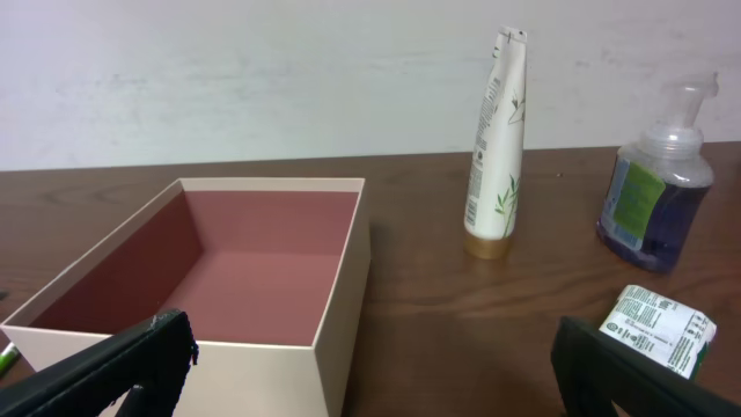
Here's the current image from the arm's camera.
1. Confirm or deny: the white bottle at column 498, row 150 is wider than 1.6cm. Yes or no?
yes
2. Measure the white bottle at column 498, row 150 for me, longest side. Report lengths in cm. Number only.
20.5
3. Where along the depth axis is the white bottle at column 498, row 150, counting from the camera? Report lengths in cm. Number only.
31.7
